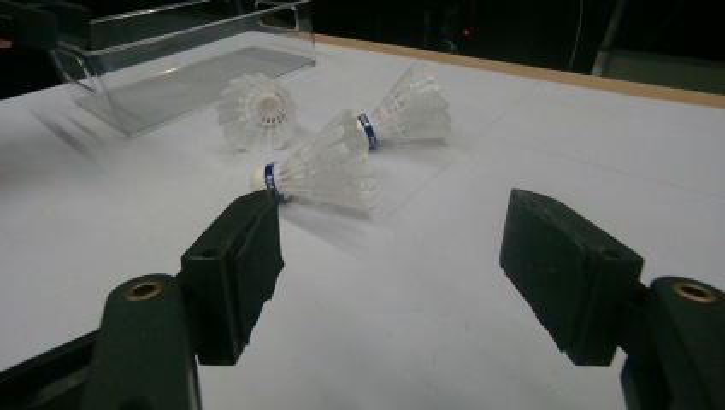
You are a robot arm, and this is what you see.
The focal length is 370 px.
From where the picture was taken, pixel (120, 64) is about 308 mm away.
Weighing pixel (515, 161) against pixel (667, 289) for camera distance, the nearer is pixel (667, 289).
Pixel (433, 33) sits 1491 mm from the camera.
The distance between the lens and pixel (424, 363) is 154 mm.
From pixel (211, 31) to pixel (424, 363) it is 348 mm.
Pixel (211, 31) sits 351 mm from the camera.
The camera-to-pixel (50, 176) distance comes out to 292 mm.
